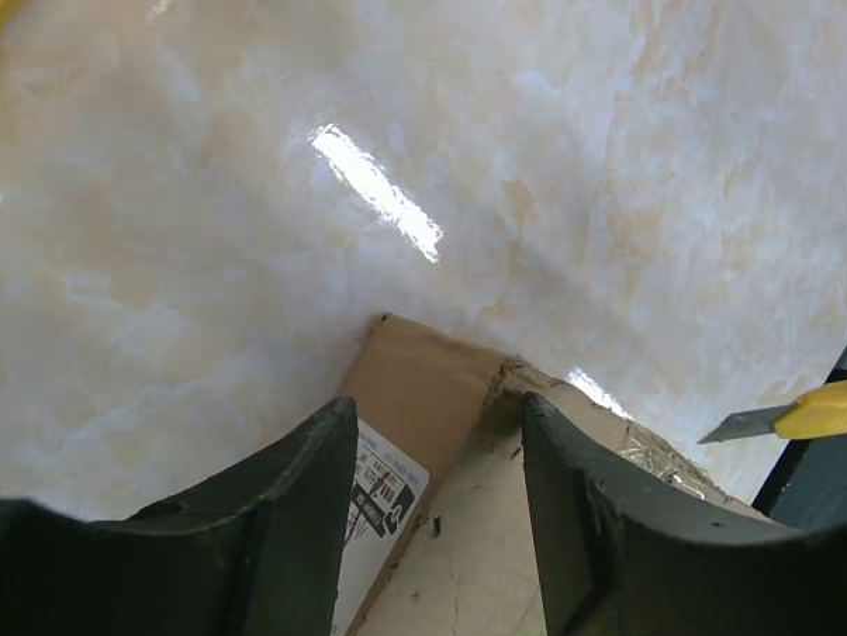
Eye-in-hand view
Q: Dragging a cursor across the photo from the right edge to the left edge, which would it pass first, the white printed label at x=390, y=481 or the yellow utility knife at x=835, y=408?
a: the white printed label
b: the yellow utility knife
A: b
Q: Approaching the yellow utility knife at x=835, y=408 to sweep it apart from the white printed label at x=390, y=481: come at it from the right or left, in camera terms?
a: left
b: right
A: a
